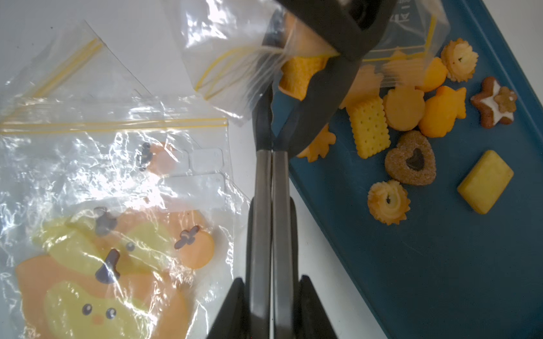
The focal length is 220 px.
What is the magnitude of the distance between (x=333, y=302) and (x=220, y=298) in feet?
0.355

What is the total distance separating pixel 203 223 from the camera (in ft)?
0.637

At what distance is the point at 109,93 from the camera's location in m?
0.187

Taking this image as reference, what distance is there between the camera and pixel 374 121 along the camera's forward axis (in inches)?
8.04

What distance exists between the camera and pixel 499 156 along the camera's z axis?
246mm

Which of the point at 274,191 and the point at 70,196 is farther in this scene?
the point at 70,196

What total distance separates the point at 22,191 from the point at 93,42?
13.1 cm

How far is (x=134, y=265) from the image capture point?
0.585 ft

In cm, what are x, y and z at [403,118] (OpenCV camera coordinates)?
(12.6, -4.6, 21.0)

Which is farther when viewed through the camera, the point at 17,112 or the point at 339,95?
the point at 17,112

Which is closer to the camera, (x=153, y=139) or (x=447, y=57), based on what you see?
(x=153, y=139)

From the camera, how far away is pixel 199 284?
0.193 meters

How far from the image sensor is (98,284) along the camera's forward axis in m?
0.172

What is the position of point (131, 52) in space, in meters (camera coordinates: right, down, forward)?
(-0.125, -0.098, 0.191)

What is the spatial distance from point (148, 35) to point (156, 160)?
0.348 feet

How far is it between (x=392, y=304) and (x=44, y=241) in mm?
314

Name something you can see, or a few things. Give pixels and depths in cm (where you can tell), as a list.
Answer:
- clear resealable bag (227,44)
- orange fish cookie (300,74)
- dark blue tray (455,279): 23.0 cm

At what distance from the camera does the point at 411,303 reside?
0.724 feet
